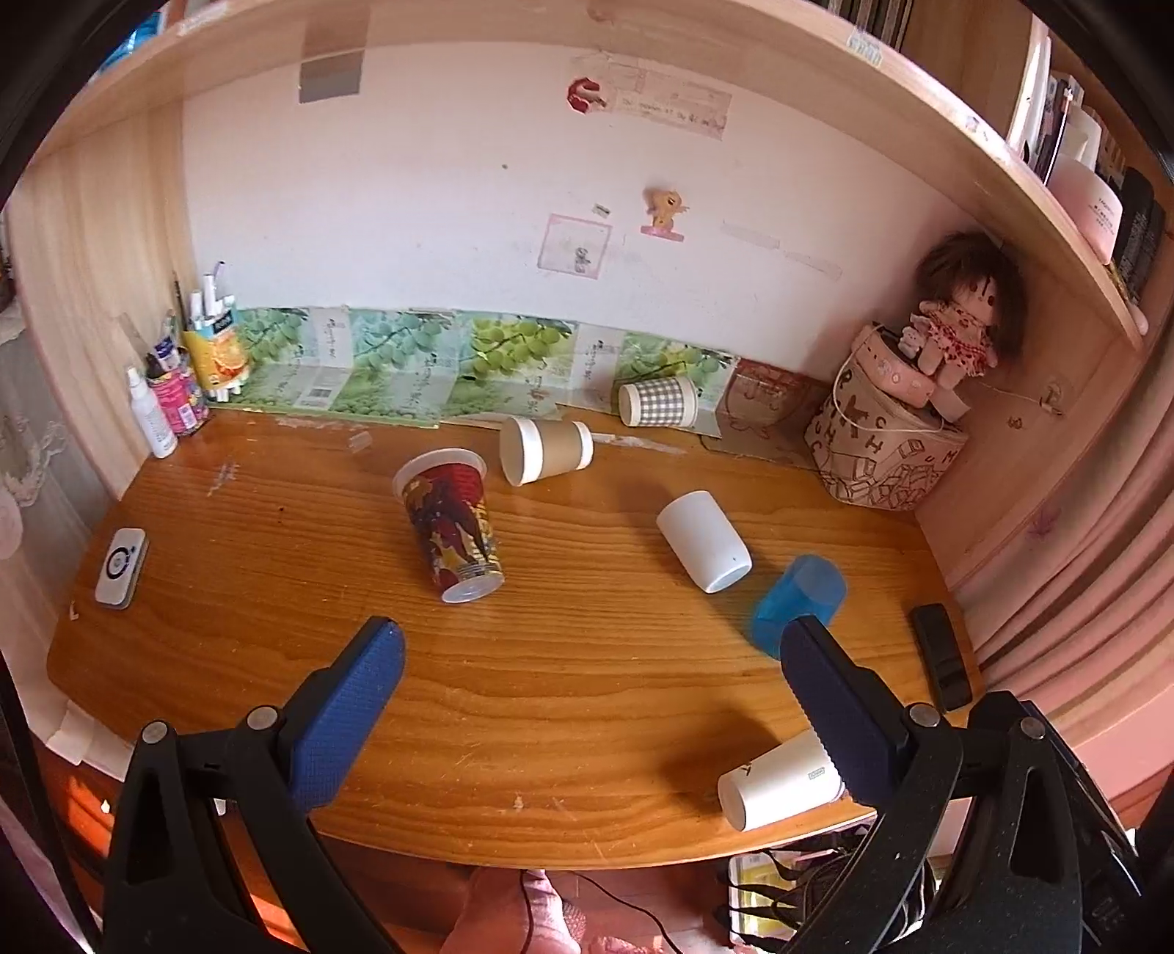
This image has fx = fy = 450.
[INFO] the plain white cup located at <703, 538> - width: 5.9 cm
[INFO] width across the brown-sleeved paper cup located at <536, 448>: 5.7 cm
[INFO] further back: the printed red cup located at <438, 485> or the brown-sleeved paper cup located at <536, 448>: The brown-sleeved paper cup
[INFO] longest extent of the brown-sleeved paper cup located at <536, 448>: 9.7 cm
[INFO] the blue cup located at <813, 588> observed depth: 38.4 cm
[INFO] Distance (the printed red cup located at <438, 485>, the plain white cup located at <703, 538>): 24.1 cm
